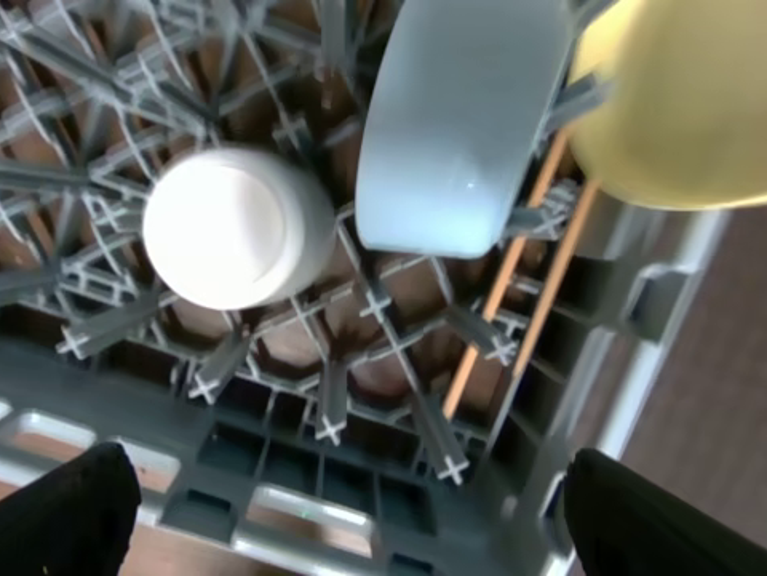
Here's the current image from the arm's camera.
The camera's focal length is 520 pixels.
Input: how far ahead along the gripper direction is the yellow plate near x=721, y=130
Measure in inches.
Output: About 4.9 inches
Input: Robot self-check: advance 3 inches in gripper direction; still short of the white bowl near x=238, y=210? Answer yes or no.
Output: Yes
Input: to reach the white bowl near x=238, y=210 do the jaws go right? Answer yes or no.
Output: No
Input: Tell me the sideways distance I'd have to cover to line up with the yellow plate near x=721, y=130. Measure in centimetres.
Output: 13.6 centimetres right
